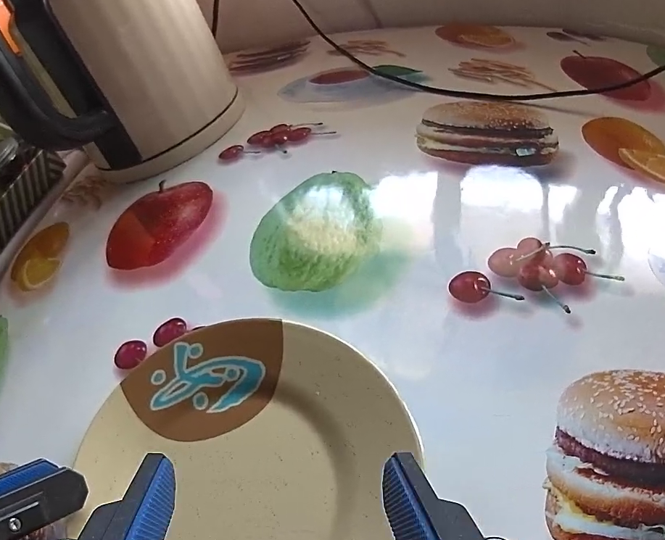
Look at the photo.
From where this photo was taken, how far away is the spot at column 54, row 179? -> roughly 40.5 cm
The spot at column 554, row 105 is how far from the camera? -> roughly 28.2 cm
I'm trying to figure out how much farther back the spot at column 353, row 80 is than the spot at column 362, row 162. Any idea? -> roughly 8.3 cm
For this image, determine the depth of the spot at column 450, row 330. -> roughly 18.5 cm
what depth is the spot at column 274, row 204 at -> roughly 26.5 cm
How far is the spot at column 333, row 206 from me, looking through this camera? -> roughly 25.2 cm
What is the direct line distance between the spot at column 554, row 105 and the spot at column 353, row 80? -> roughly 16.4 cm
